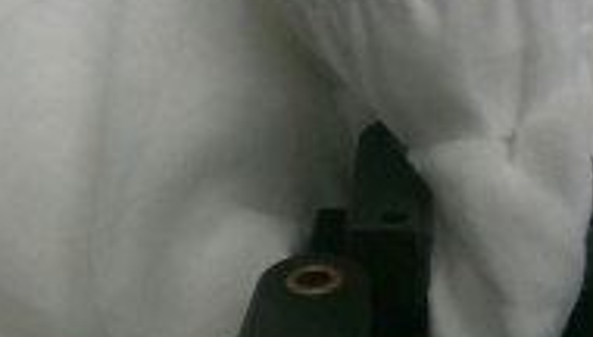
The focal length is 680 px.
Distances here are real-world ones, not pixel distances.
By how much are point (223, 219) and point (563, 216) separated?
5.3 cm

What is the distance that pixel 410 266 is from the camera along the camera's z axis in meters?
0.075

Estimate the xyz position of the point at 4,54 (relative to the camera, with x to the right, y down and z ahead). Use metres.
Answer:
(-0.046, -0.018, 0.116)

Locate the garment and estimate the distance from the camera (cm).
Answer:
(20,45), 11.6 cm

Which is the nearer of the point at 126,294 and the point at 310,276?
the point at 310,276

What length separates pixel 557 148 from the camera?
75mm

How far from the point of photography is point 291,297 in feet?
0.229

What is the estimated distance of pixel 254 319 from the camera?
67mm

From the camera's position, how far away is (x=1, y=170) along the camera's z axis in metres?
0.108

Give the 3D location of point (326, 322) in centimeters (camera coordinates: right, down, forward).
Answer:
(0.3, 1.5, 6.6)

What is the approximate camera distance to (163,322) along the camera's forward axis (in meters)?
0.103

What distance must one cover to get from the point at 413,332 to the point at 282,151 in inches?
1.74

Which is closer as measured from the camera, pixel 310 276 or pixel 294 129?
pixel 310 276

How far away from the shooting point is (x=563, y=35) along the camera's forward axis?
8.1 centimetres

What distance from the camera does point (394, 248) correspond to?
7.5 centimetres

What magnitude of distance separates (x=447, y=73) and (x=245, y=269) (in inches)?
1.78

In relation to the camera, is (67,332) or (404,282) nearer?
(404,282)
